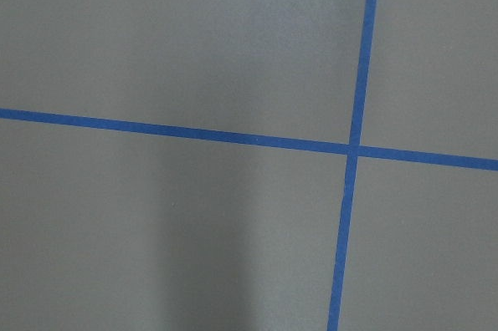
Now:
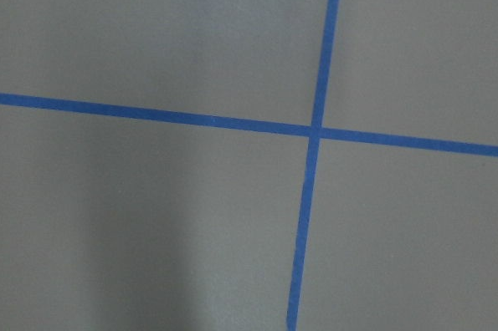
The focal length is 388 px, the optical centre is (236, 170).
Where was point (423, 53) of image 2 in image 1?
[460, 73]
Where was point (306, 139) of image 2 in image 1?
[345, 156]
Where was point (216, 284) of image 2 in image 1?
[259, 294]
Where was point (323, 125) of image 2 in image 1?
[361, 144]
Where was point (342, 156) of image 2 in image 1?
[381, 174]
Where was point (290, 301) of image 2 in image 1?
[331, 313]
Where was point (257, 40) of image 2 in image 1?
[297, 66]
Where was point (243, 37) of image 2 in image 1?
[283, 64]
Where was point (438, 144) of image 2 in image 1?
[478, 161]
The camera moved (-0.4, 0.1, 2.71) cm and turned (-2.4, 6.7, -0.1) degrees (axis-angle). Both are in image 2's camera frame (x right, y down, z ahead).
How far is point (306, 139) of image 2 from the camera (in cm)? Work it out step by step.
Same point in image 1: (345, 156)
Lens distortion: small
Without the rotation = (345, 156) rotated by (2.4, -6.7, 0.1) degrees = (298, 140)
Disparity in x = 298 - 306 = -8 px, too small to triangulate
Estimated depth ≈ 35.6 cm
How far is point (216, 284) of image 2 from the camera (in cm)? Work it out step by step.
Same point in image 1: (259, 294)
Lens distortion: small
Without the rotation = (259, 294) rotated by (2.4, -6.7, 0.1) degrees = (213, 276)
Disparity in y = 276 - 284 = -8 px, too small to triangulate
Estimated depth ≈ 36.1 cm
